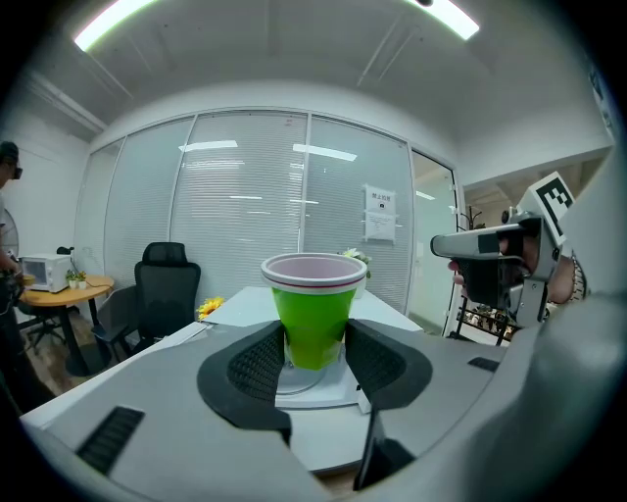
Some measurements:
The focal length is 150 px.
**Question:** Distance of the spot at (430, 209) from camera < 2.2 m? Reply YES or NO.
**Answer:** YES

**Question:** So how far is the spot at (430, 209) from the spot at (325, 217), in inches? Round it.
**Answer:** 52 in

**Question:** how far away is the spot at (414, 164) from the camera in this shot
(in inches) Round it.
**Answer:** 54 in

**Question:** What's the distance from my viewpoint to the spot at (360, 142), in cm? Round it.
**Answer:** 123 cm

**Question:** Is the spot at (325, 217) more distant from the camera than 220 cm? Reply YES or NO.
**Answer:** NO

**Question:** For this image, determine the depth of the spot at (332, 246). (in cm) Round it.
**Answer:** 120 cm

